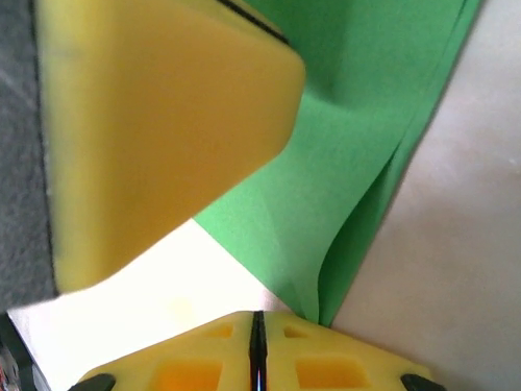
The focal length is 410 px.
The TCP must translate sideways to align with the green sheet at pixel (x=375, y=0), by 17 millimeters right.
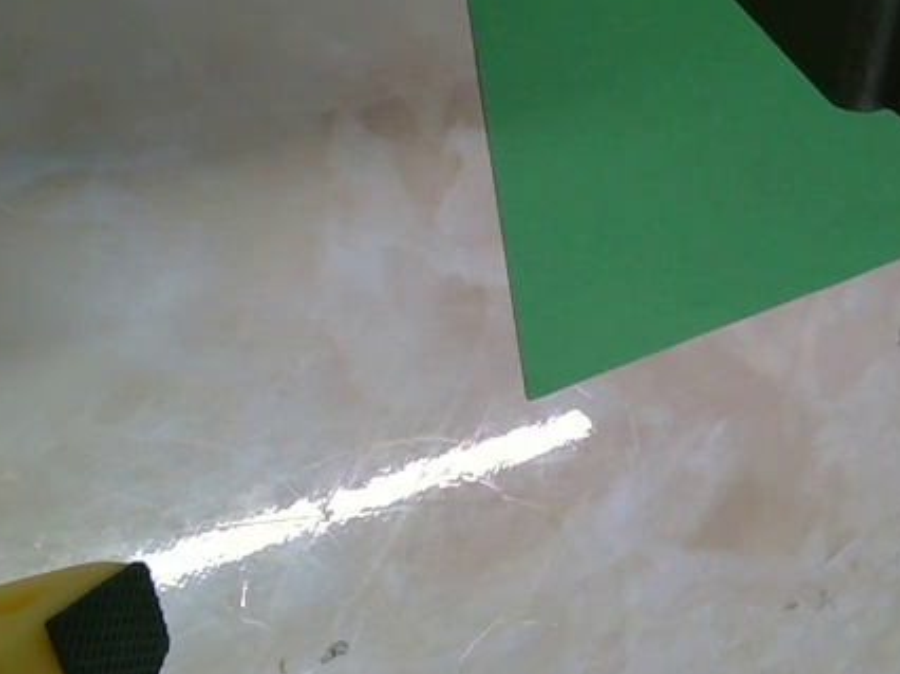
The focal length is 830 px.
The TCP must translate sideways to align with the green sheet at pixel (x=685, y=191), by 26 millimeters right.
